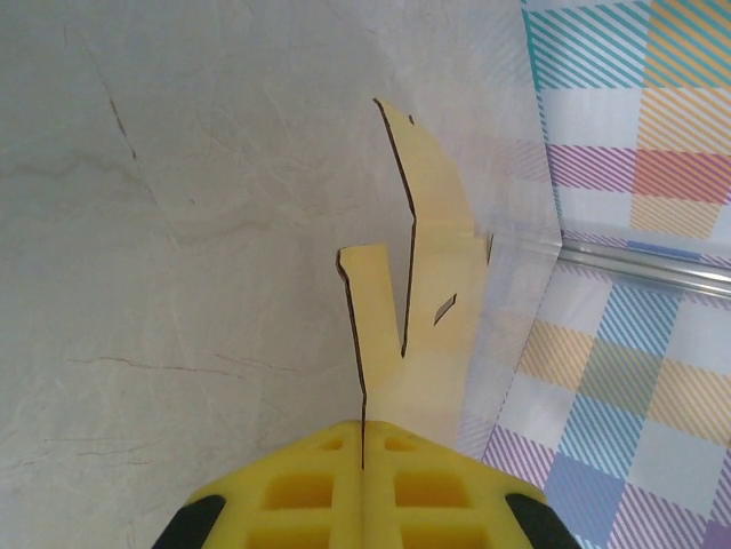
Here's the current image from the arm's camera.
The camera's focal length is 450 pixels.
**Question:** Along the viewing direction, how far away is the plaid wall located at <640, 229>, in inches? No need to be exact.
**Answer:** 24

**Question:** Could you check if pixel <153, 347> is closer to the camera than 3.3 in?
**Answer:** no

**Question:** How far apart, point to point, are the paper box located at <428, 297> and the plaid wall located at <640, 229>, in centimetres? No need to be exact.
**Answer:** 43

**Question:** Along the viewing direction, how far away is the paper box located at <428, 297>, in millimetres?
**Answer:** 325

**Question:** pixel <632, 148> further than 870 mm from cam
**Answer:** no

